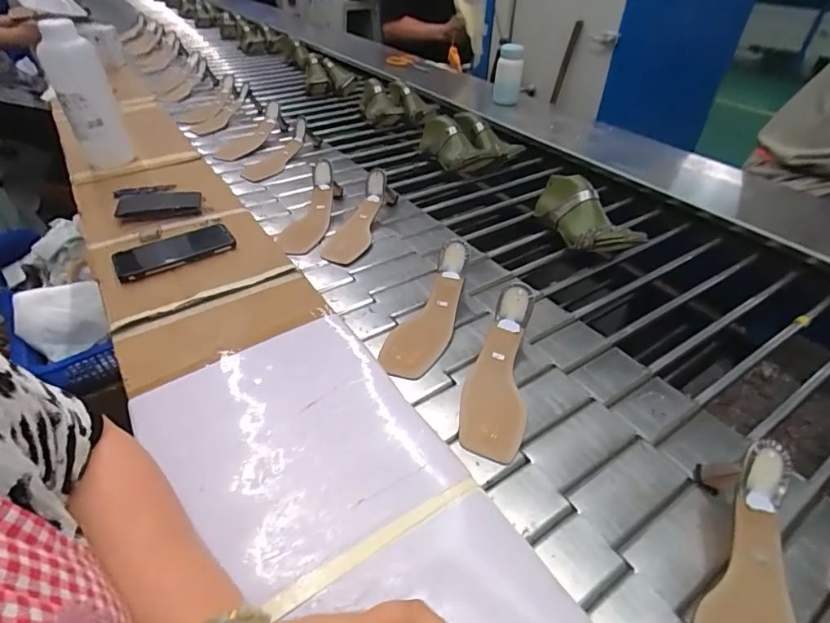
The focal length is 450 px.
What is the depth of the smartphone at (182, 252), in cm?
69.2
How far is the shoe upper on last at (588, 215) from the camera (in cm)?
80.7
